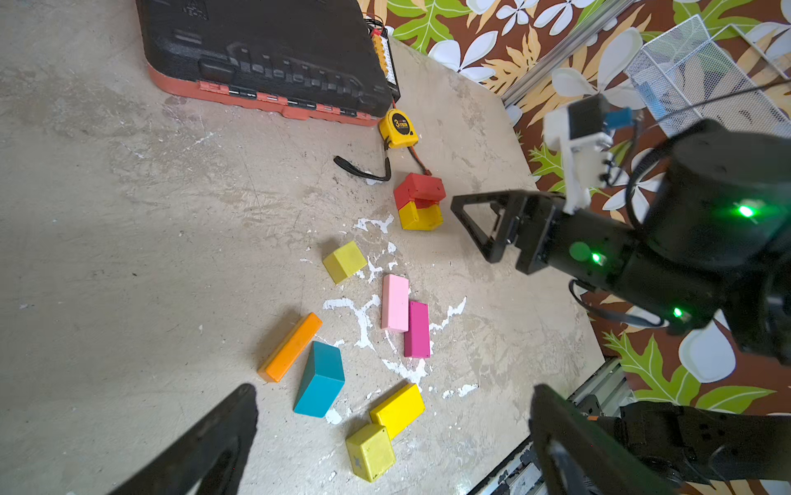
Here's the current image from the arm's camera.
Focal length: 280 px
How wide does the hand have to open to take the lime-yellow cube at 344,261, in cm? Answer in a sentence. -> To fit around the lime-yellow cube at 344,261, the fingers should spread 4.1 cm.
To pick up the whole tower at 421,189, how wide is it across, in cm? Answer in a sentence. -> The real-world width of the whole tower at 421,189 is close to 6.9 cm.
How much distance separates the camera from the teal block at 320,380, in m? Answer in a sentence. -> The teal block at 320,380 has a depth from the camera of 0.240 m.
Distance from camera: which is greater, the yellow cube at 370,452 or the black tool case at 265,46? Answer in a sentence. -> For the yellow cube at 370,452 versus the black tool case at 265,46, the deeper object is the black tool case.
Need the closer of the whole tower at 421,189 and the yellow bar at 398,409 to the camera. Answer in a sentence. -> The nearer to the camera, of the whole tower at 421,189 and the yellow bar at 398,409, is the yellow bar.
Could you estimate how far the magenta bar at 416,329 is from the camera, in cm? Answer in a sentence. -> In camera coordinates, the magenta bar at 416,329 has a depth of 33.4 cm.
